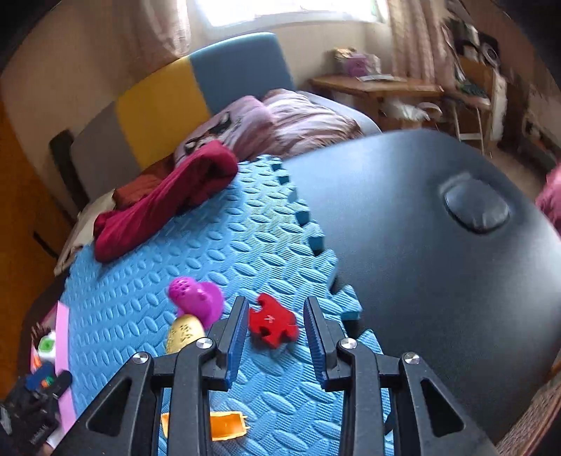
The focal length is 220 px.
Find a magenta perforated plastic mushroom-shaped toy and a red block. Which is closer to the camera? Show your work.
Magenta perforated plastic mushroom-shaped toy: at (201, 300), depth ≈ 18.6 cm
Red block: at (273, 323), depth ≈ 16.3 cm
Compare the depths: 16.3 < 18.6
Closer to the camera: red block
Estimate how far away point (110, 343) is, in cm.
19.9
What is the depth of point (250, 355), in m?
0.165
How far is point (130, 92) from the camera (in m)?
0.582
